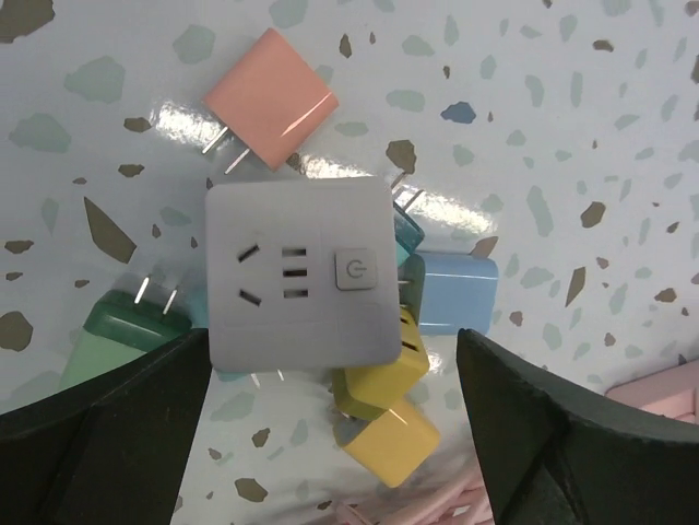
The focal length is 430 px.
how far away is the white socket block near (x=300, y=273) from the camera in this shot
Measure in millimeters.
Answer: 119 millimeters
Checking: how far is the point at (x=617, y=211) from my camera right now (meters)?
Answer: 0.265 meters
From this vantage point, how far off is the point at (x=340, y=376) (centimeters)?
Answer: 20.8 centimeters
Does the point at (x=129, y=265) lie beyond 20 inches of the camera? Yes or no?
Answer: no
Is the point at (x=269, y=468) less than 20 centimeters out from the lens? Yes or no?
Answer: no
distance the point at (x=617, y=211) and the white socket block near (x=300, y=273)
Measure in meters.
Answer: 0.234 meters
